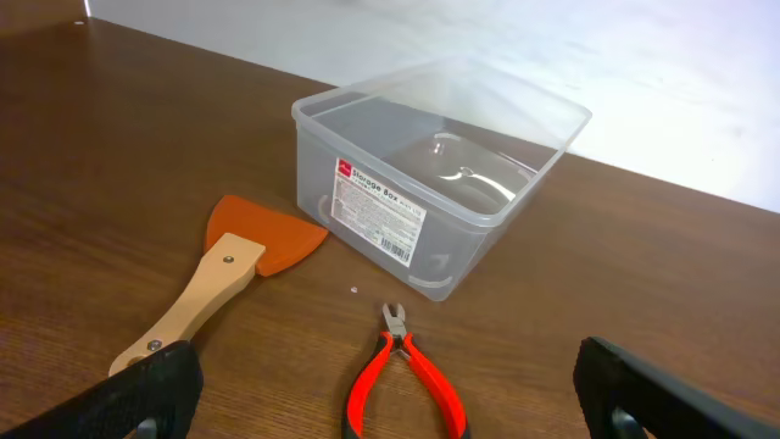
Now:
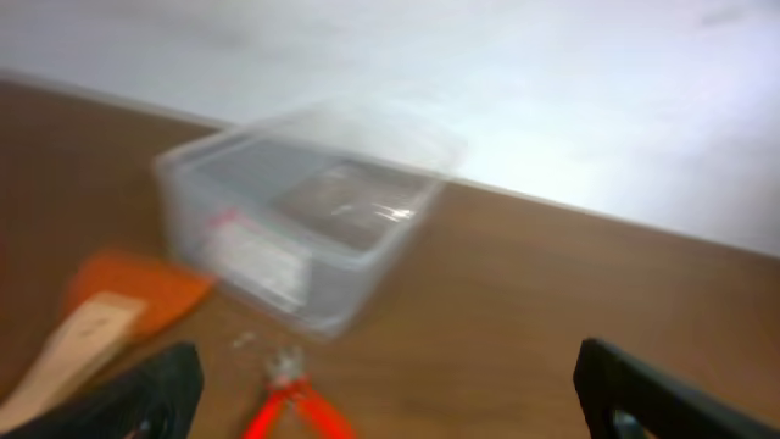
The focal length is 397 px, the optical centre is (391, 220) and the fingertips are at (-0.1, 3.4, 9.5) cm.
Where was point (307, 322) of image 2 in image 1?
[413, 281]
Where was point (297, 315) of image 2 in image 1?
[404, 273]
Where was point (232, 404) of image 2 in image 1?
[347, 348]
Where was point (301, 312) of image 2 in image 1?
[408, 271]
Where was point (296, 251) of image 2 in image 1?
[411, 209]
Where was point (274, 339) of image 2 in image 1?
[382, 294]
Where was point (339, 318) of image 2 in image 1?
[446, 280]
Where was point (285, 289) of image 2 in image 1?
[394, 247]
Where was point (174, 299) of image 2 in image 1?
[297, 242]
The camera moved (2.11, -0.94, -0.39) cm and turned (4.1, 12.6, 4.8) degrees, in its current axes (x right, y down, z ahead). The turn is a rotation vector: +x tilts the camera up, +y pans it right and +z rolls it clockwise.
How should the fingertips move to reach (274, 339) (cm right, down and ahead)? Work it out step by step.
Same point in image 1: (382, 294)
Lens distortion: small
With the camera's turn undone = (382, 294) rotated by (-4.1, -12.6, -4.8) degrees = (300, 331)
Disparity in x = 300 - 274 = 26 px
Pixels from centre = 300 - 391 = -91 px
Depth = (focal length * move right - pixels from centre * move ahead) / disparity = (397 * 2.11 - (-91) * (-0.39)) / 26 = (837.67 - 35.49) / 26 = 802.18 / 26 = 30.9 cm
Right of the camera = (x - centre x) * depth / focal length = (274 - 391) * 30.9 / 397 = -9.1 cm
Down from the camera = (y - centre y) * depth / focal length = (339 - 220) * 30.9 / 397 = 9.3 cm
Offset = (right, down, depth) - fingertips = (-9.1, 9.3, 30.9) - (-0.1, 3.4, 9.5) = (-9.0, 5.9, 21.4) cm
Is that point where the fingertips would close? no
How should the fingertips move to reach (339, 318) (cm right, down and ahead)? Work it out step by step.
Same point in image 1: (446, 280)
Lens distortion: small
With the camera's turn undone = (446, 280) rotated by (-4.1, -12.6, -4.8) degrees = (365, 308)
Disparity in x = 365 - 339 = 26 px
Pixels from centre = 365 - 391 = -26 px
Depth = (focal length * move right - pixels from centre * move ahead) / disparity = (397 * 2.11 - (-26) * (-0.39)) / 26 = (837.67 - 10.14) / 26 = 827.53 / 26 = 31.8 cm
Right of the camera = (x - centre x) * depth / focal length = (339 - 391) * 31.8 / 397 = -4.2 cm
Down from the camera = (y - centre y) * depth / focal length = (318 - 220) * 31.8 / 397 = 7.8 cm
Offset = (right, down, depth) - fingertips = (-4.2, 7.8, 31.8) - (-0.1, 3.4, 9.5) = (-4.1, 4.4, 22.3) cm
Is that point where the fingertips would close? no
